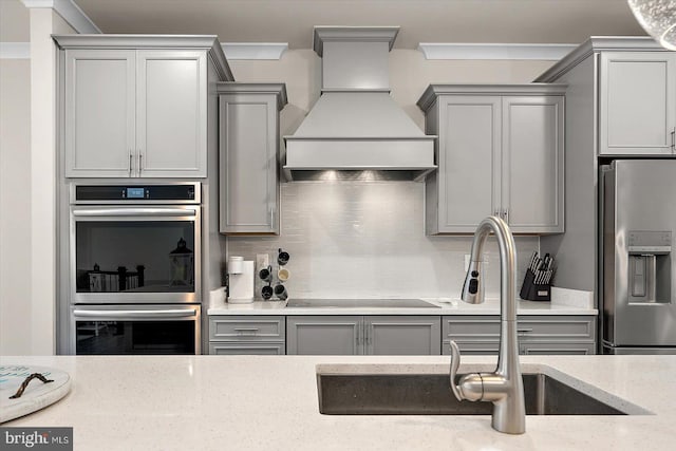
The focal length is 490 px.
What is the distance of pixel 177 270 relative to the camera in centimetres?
290

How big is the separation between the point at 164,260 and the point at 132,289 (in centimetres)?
25

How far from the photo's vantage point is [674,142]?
116 inches

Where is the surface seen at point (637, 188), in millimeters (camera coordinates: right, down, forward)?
(1720, -212, 2812)

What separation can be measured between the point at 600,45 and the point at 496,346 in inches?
76.0

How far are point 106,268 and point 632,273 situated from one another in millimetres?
3060

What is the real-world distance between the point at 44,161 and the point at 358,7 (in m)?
2.11

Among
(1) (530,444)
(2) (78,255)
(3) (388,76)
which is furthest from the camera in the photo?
(3) (388,76)

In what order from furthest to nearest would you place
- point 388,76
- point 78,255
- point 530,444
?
1. point 388,76
2. point 78,255
3. point 530,444

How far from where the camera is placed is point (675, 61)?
9.76ft

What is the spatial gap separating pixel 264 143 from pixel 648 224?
7.85 ft

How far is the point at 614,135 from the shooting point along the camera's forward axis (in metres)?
2.97

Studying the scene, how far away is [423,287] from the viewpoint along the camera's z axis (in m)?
3.68

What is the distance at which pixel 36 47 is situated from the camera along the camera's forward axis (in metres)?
2.85

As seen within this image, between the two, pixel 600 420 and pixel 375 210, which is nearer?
pixel 600 420

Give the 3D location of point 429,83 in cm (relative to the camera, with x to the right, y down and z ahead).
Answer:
(68, -106, 366)

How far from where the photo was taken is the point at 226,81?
3369 millimetres

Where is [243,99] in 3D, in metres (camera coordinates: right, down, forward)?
(-0.64, -0.85, 3.30)

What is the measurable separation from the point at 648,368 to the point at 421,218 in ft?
7.43

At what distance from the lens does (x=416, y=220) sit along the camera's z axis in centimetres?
370

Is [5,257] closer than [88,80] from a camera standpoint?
No

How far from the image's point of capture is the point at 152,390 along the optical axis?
1.27m

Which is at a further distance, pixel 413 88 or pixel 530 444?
pixel 413 88
